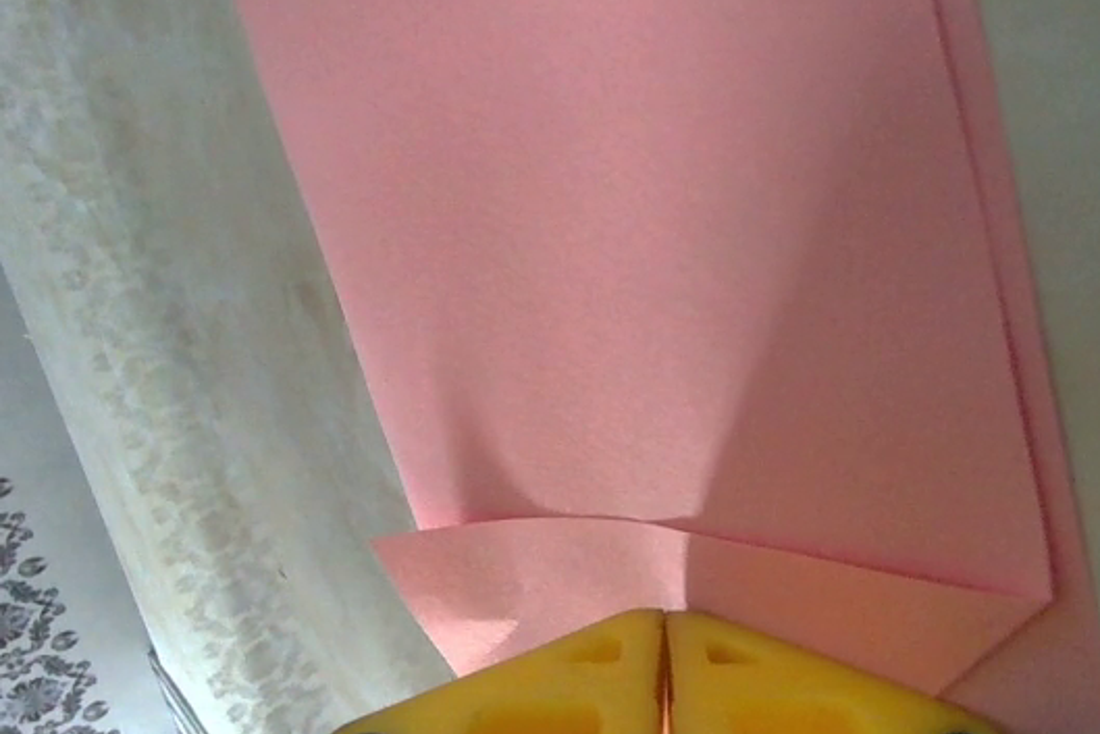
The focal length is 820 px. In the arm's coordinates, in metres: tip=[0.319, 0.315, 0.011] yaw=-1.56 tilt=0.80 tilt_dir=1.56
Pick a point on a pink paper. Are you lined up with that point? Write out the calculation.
Pink paper: pixel (635, 109)
Spot straight below the gripper: (680, 643)
Error right in the image ≈ -0.005 m
Error up in the image ≈ 0.060 m
Image right, in the arm's axes = (cos(yaw), sin(yaw)) = (cos(-1.56), sin(-1.56)) = (0.011, -1.000)
Image up, in the arm's axes = (-sin(yaw), cos(yaw)) = (1.000, 0.011)
Move = error right × image right + error up × image up = -0.005 × (0.011, -1.000) + 0.060 × (1.000, 0.011) = (0.060, 0.006) m
New position = tip + move = (0.319, 0.315) + (0.060, 0.006) = (0.379, 0.321) m
Distance to move = √(0.060² + 0.006²) = 0.060 m
Lined up (within 0.02 m)? 0.060 ≥ 0.02, so no
